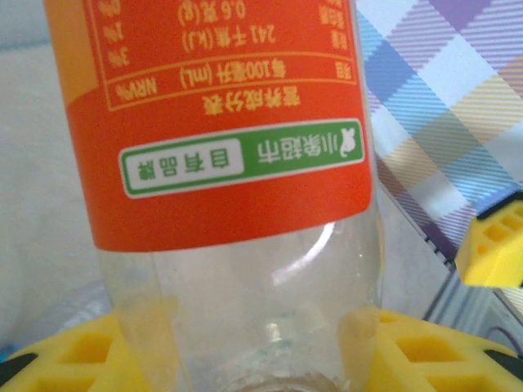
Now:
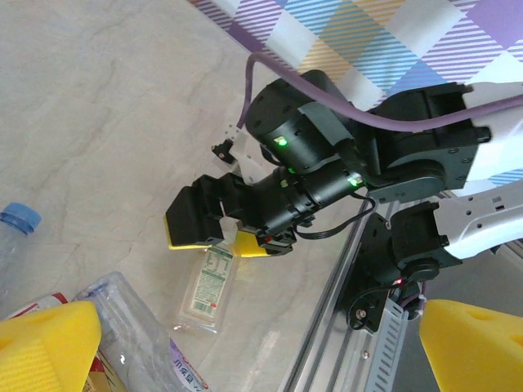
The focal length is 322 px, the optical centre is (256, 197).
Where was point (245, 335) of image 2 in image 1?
out of view
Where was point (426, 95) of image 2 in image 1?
moved
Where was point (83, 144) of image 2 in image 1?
hidden
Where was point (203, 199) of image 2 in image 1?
moved
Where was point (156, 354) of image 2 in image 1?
out of view
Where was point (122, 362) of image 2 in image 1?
out of view
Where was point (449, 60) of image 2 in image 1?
out of view
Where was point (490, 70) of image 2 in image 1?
out of view
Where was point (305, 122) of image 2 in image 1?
moved
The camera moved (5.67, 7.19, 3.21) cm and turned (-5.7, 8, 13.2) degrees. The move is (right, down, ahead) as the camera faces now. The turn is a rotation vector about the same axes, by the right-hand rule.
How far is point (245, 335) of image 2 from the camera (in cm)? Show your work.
Match in image 1: out of view, so can't triangulate
Estimated depth ~ 38.0 cm
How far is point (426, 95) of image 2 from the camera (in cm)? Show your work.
Match in image 1: it moved, so can't triangulate
Estimated depth ~ 24.6 cm
